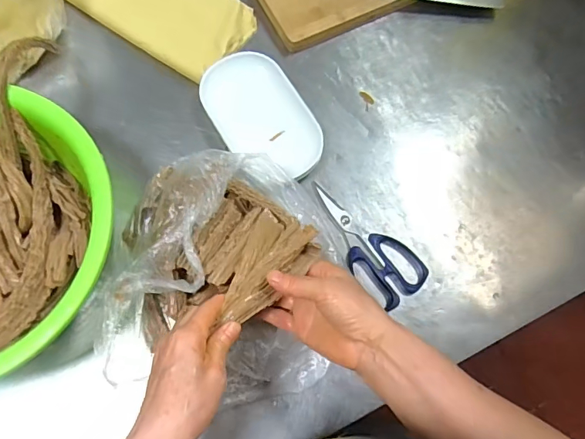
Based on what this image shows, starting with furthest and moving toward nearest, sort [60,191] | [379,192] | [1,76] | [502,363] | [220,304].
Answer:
[502,363], [379,192], [60,191], [1,76], [220,304]

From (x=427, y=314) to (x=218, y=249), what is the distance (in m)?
0.240

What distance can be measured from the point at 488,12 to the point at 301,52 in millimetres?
269

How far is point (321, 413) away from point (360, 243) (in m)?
0.184

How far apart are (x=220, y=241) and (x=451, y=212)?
0.275m

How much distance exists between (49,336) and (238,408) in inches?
7.66

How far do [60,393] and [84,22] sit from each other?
455 mm

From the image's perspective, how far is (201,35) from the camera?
0.571 meters

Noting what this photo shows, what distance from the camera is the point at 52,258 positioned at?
0.449 m

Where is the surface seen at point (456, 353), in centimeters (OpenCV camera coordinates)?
(17.7, 14.4, 48.1)

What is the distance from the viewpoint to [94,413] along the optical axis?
45.4 cm

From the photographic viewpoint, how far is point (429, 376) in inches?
12.97

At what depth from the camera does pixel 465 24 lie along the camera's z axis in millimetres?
608

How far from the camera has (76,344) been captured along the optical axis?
1.512ft

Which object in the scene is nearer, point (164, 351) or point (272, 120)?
point (164, 351)

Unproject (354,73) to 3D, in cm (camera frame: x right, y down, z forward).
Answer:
(8.0, -18.8, 57.4)

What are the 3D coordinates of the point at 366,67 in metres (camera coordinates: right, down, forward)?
(0.095, -0.196, 0.577)

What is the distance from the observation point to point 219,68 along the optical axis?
0.537 m

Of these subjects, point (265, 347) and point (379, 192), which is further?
point (379, 192)

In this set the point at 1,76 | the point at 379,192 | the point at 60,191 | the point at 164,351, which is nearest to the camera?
the point at 164,351

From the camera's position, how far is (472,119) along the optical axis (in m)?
0.570

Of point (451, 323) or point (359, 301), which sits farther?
point (451, 323)

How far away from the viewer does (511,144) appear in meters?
0.561
